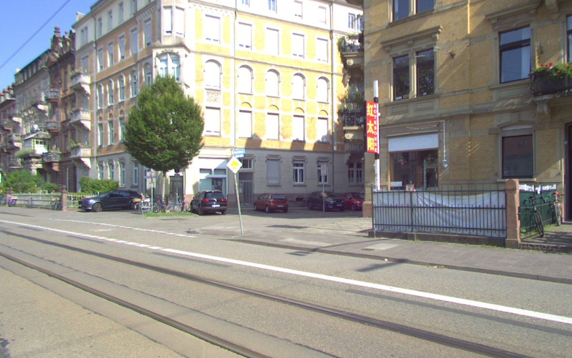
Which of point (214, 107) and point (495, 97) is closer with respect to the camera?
point (495, 97)

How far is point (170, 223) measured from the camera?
21812 mm

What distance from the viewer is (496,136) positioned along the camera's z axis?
49.0ft

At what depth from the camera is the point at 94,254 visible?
10257 mm

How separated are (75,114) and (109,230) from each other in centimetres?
3140

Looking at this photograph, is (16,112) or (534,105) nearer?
(534,105)

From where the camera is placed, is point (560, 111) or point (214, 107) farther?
point (214, 107)

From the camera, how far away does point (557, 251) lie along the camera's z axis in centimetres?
831

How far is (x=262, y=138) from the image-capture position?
35431mm

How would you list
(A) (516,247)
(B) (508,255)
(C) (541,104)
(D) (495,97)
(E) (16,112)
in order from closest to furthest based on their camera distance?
1. (B) (508,255)
2. (A) (516,247)
3. (C) (541,104)
4. (D) (495,97)
5. (E) (16,112)

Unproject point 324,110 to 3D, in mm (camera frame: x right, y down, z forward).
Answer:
(3801, -6412, 38092)

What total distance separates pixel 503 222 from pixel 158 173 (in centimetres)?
2260

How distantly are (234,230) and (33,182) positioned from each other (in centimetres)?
4003

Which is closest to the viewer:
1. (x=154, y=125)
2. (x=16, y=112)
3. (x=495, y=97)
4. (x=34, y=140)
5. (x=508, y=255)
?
(x=508, y=255)

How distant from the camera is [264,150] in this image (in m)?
35.4

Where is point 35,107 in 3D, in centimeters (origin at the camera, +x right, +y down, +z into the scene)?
(-3185, -885, 5316)

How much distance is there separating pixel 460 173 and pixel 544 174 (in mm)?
3019

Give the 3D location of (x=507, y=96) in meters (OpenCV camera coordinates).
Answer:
(8.53, -3.09, 14.65)

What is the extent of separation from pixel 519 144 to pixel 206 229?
593 inches

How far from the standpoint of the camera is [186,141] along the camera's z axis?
26.4 meters

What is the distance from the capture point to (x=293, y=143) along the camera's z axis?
36637 millimetres

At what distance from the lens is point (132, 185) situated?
37.1 meters

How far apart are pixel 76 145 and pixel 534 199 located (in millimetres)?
46253
